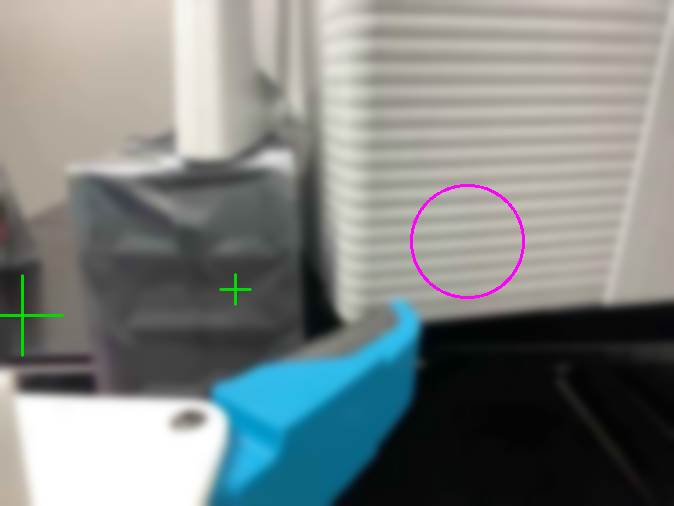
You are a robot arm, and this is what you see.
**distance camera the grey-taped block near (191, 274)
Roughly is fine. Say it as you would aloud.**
Nineteen centimetres

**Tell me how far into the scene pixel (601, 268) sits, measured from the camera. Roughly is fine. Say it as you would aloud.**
Twenty centimetres

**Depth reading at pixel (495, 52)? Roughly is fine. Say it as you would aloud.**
Sixteen centimetres

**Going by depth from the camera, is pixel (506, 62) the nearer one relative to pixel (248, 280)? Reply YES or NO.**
YES

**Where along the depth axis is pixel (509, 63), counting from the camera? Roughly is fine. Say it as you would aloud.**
Seventeen centimetres

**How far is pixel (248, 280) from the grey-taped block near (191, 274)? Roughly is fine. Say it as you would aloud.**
Two centimetres

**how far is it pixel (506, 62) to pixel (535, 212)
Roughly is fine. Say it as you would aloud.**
Six centimetres

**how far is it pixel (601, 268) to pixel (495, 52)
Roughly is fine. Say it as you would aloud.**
Eleven centimetres

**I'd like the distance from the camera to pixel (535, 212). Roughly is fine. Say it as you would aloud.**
Nineteen centimetres

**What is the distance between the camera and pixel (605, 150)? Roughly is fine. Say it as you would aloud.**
Eighteen centimetres

